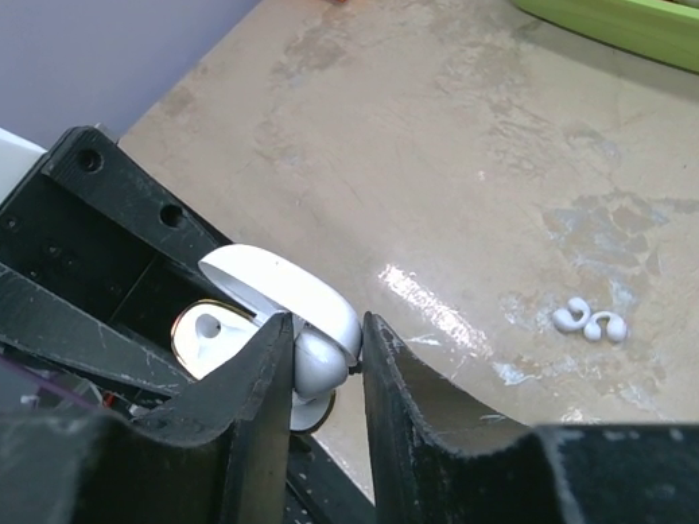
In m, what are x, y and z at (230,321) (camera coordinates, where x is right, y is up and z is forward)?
(-0.036, -0.018, 0.159)

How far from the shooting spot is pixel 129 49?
65.4 centimetres

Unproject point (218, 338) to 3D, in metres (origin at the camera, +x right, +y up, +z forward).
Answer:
(-0.039, -0.023, 0.157)

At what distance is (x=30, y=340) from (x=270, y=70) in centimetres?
53.9

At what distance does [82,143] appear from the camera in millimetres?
170

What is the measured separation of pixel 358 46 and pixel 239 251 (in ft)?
1.688

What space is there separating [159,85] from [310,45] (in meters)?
0.222

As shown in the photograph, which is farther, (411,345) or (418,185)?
(418,185)

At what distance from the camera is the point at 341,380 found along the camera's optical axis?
0.147 metres

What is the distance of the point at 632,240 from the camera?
415 mm

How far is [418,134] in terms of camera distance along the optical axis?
1.719ft

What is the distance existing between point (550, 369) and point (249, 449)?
1.186ft

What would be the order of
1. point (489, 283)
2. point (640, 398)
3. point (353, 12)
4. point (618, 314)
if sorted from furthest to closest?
1. point (353, 12)
2. point (489, 283)
3. point (618, 314)
4. point (640, 398)

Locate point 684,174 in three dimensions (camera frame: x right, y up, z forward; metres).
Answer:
(0.266, 0.070, 0.425)

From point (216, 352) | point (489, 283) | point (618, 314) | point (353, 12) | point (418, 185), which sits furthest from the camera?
point (353, 12)

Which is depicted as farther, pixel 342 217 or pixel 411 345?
pixel 342 217

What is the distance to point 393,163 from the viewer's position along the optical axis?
0.518 m

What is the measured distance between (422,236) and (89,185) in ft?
1.108

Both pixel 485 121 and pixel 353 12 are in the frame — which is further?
pixel 353 12

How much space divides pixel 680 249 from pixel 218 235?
0.363 m

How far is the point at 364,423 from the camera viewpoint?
1.375ft

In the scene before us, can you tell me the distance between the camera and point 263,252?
0.152 m

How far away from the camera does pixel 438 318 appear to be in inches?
17.20
